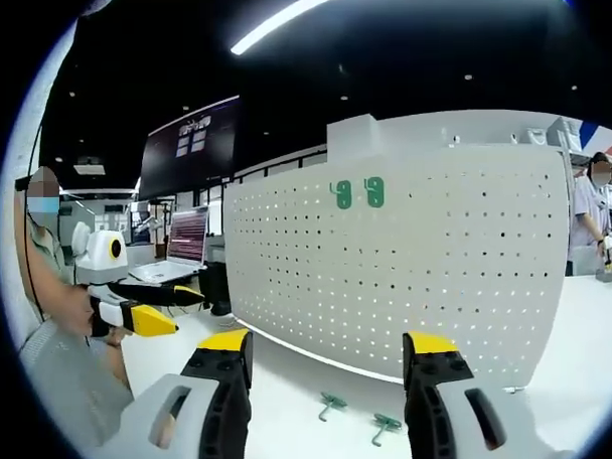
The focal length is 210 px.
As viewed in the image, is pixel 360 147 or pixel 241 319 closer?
pixel 241 319

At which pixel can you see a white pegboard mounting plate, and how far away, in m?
[393,269], 0.282 m

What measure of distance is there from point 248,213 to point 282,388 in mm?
372

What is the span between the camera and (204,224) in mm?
774

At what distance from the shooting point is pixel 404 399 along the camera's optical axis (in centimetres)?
22.4

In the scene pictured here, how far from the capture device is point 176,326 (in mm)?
152

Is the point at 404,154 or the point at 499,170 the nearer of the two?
the point at 499,170

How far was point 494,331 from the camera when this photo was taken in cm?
17.9

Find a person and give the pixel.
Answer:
[594, 218]

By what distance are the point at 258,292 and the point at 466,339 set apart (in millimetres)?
430

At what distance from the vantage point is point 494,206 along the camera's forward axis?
0.187 meters

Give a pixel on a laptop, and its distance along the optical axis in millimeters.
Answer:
[176,251], 841 millimeters

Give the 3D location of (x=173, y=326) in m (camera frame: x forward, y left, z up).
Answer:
(0.150, 0.121, -0.085)

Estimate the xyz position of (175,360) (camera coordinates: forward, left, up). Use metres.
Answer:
(0.321, 0.280, -0.269)

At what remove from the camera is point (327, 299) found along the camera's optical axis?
13.89 inches

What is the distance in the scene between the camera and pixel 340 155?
292.7cm

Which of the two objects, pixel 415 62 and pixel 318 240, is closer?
pixel 318 240

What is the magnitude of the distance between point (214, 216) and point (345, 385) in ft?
18.685

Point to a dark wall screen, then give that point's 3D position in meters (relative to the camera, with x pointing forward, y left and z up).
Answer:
(191, 143), at (0.717, 0.463, 0.343)

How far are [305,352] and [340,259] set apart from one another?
22.5 centimetres

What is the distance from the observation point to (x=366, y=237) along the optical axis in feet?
0.997
